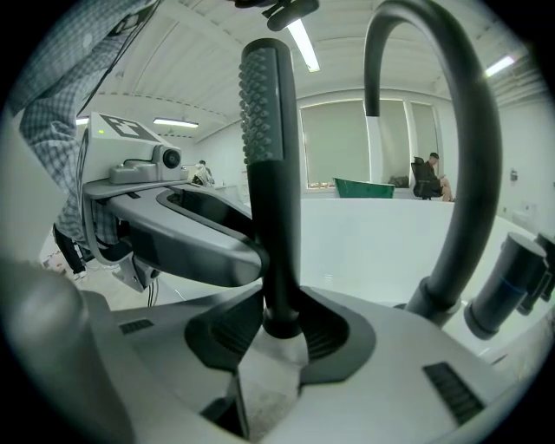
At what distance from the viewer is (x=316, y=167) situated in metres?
3.13

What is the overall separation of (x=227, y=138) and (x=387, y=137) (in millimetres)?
4607

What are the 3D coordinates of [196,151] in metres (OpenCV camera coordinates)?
(-3.364, -2.856, 4.433)

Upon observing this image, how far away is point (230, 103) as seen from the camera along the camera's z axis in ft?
8.53

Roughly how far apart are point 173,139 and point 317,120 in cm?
491.2

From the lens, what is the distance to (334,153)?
9.304ft

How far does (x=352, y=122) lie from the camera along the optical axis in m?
2.41

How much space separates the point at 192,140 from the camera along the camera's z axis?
4.19 metres

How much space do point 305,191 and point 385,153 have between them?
2.20 metres

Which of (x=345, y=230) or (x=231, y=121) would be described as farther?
(x=231, y=121)

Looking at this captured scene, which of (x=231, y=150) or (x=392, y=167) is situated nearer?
(x=392, y=167)

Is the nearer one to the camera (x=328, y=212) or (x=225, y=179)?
(x=328, y=212)

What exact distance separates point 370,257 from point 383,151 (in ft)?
10.40

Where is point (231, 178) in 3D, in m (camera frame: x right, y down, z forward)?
(-1.644, -1.482, 4.223)

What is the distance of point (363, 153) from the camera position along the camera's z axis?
101.21 inches

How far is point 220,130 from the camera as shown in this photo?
3801mm

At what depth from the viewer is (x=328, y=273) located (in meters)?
0.67
